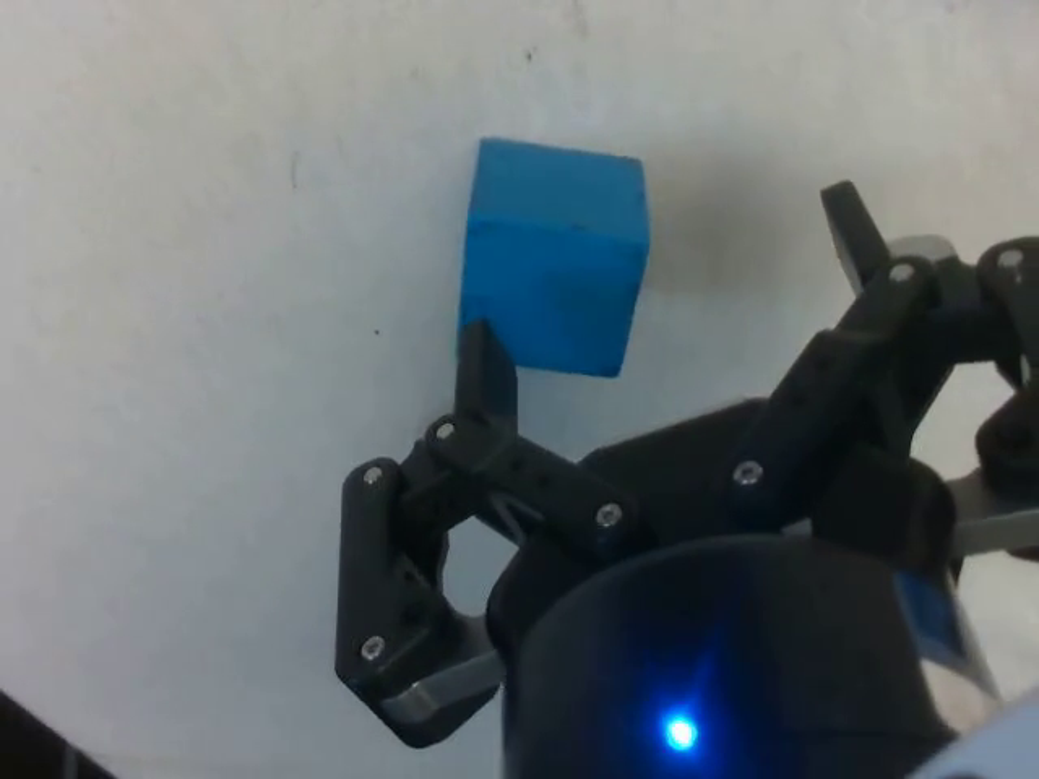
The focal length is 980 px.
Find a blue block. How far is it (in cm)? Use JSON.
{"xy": [557, 236], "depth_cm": 25.9}
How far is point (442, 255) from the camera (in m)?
0.324
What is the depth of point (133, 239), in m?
0.326
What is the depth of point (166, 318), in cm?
34.6
